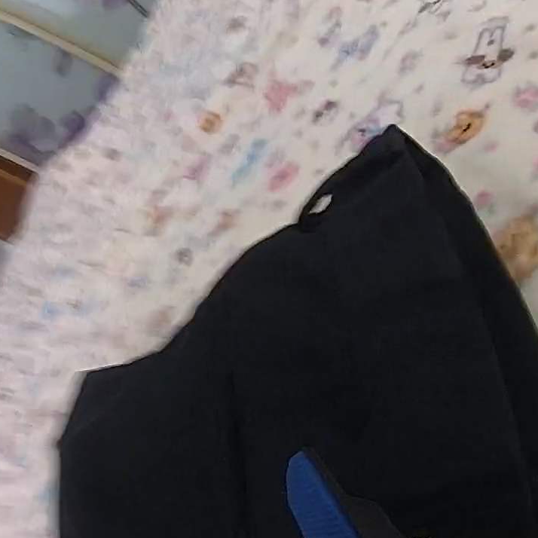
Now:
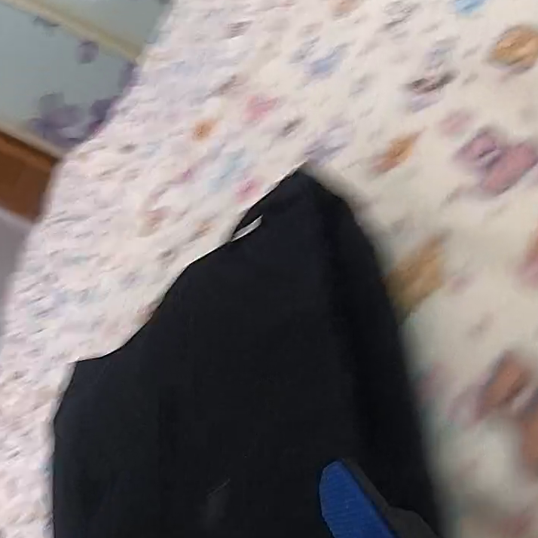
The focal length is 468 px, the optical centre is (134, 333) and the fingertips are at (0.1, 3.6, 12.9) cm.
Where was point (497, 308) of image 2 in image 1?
out of view
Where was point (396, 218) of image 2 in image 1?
[477, 194]
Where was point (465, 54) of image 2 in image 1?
[524, 30]
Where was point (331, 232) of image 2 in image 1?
[437, 196]
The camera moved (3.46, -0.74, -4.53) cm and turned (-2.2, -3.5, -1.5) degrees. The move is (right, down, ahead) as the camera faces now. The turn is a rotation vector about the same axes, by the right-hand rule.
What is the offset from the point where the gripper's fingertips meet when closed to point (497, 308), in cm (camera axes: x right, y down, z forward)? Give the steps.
In image 1: out of view, so can't triangulate
Estimated depth: about 12.0 cm
Right of the camera: about 12.0 cm
Down from the camera: about -0.8 cm
Offset = (right, down, depth) - fingertips = (12.0, -0.8, 12.0) - (0.1, 3.6, 12.9) = (11.9, -4.4, -0.9) cm
If I closed now, would that point be between the fingertips? no
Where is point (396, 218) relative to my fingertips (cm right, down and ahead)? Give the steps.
In image 1: (477, 194)
Lens distortion: too large to triangulate
Estimated depth: about 18.0 cm
Right of the camera: about 11.7 cm
Down from the camera: about -5.1 cm
Offset = (right, down, depth) - fingertips = (11.7, -5.1, 18.0) - (0.1, 3.6, 12.9) = (11.6, -8.7, 5.1) cm
If I closed now, would that point be between the fingertips? no
